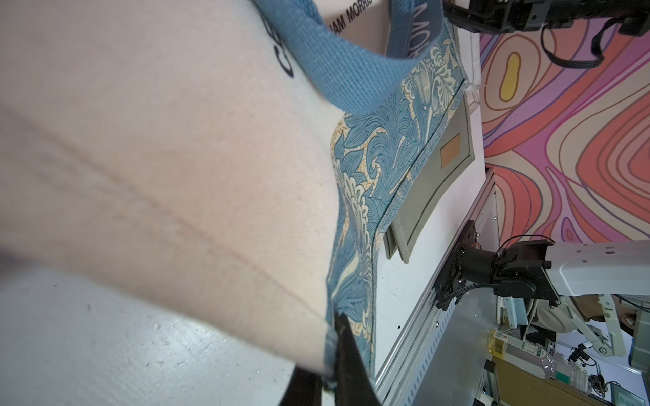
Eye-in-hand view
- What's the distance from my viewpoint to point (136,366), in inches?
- 5.3 in
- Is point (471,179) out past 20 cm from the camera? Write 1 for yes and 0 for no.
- 1
